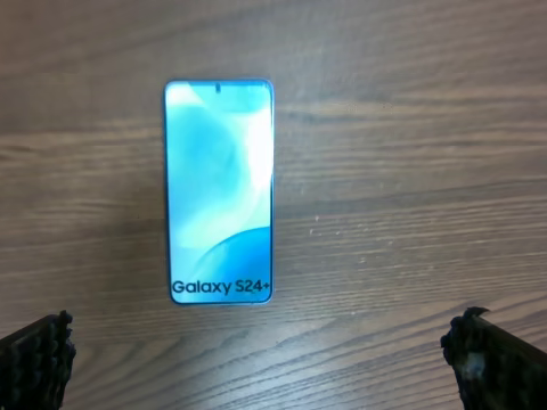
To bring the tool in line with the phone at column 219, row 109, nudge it left.
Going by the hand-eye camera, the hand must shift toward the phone up.
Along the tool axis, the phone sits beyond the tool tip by 7 inches.
